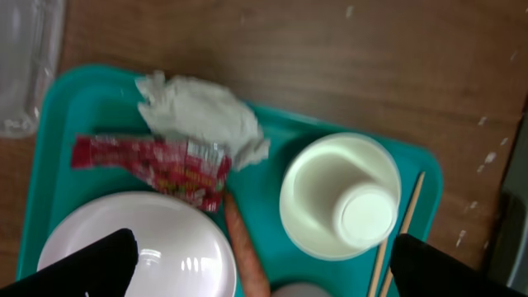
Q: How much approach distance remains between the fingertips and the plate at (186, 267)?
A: Approximately 12.8 cm.
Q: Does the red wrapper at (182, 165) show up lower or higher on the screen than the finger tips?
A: Higher.
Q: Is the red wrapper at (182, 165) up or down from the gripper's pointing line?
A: Down.
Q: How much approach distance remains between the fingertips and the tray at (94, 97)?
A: Approximately 17.3 cm.
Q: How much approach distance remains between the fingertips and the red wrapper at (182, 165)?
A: Approximately 14.1 cm.
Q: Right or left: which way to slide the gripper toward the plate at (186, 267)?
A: Left.
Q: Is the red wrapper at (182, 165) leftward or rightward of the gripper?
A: Left.
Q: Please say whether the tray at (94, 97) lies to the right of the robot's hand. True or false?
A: False.
